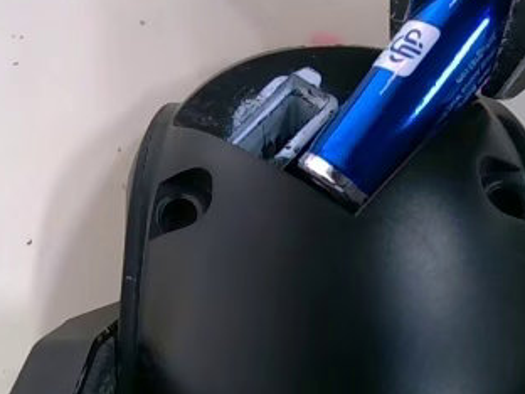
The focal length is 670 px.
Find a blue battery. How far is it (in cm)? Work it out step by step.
Position in the image: (436, 61)
Edge pixels: (390, 44), (463, 103)
Apparent size = √((463 - 390)² + (103 - 44)²) = 94 px
Actual size ≈ 1.3 cm
Depth = focal length · actual size / apparent size = 670 · 1.3 / 94 = 9.3 cm
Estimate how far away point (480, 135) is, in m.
0.088
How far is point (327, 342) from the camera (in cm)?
7.6
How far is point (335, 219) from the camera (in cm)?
8.1
